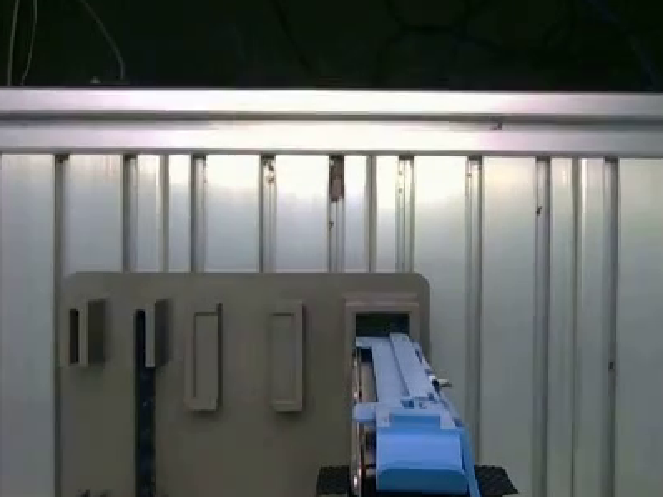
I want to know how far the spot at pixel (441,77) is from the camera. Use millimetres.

1190 millimetres

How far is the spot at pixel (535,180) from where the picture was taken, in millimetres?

379 millimetres

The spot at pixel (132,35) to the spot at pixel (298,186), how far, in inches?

37.9 inches

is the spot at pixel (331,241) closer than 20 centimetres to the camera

nope

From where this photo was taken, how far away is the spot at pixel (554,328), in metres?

0.379 metres

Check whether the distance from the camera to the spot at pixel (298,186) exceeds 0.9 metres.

nope

